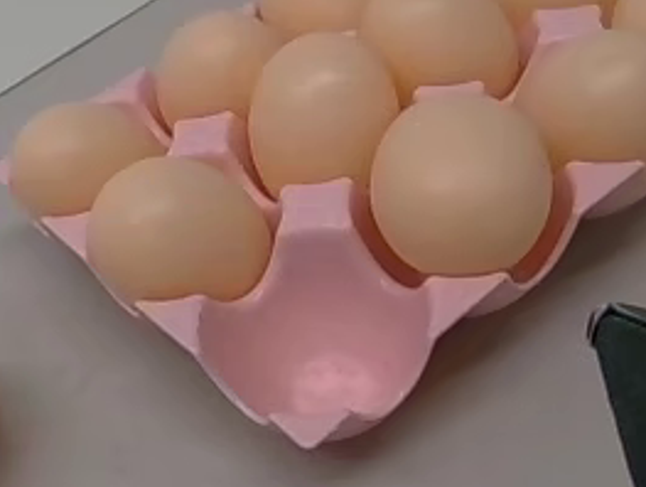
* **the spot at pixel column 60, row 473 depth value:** 21.6 cm
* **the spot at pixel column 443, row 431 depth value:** 21.7 cm
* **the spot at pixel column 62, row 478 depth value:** 21.5 cm
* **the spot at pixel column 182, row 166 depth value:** 22.7 cm
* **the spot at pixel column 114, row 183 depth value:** 22.2 cm
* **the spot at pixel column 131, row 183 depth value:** 22.0 cm
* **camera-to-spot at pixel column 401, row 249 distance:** 21.1 cm
